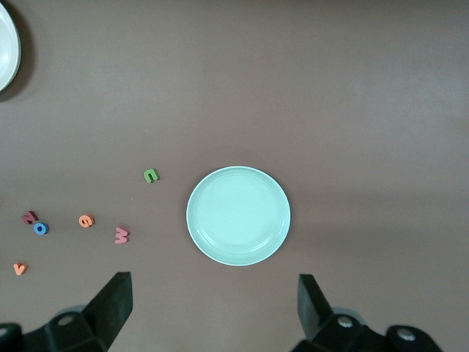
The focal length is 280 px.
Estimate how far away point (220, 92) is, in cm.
52.6
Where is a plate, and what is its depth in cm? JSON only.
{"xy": [238, 207], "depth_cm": 55.8}
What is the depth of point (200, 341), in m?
0.621
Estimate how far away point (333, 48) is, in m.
0.506
